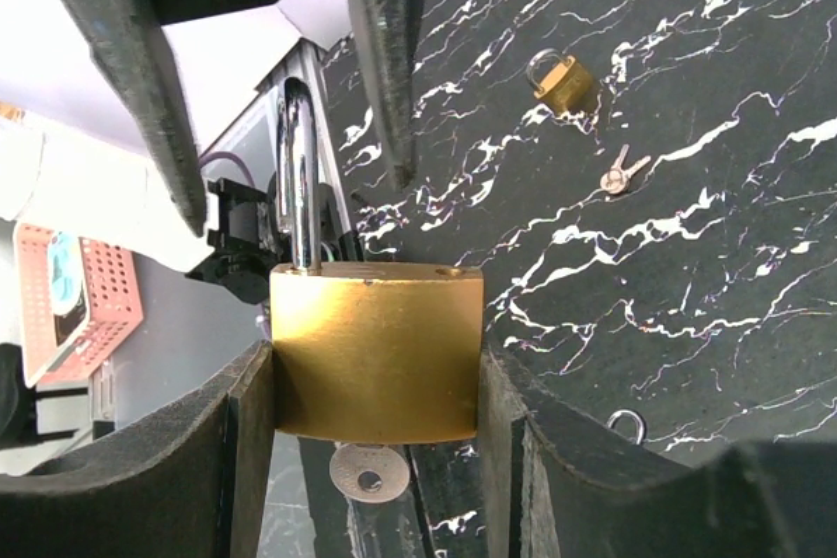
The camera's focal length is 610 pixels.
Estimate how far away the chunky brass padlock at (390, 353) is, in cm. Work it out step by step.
True size ≈ 4.6 cm
Opposite edges: (275, 353), (478, 353)
Apparent size = 478 − 275 = 203 px
Depth = focal length × true size / apparent size = 610 × 4.6 / 203 = 13.8 cm
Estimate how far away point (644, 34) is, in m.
0.430
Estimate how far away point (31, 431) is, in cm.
174.5
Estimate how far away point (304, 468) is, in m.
0.561
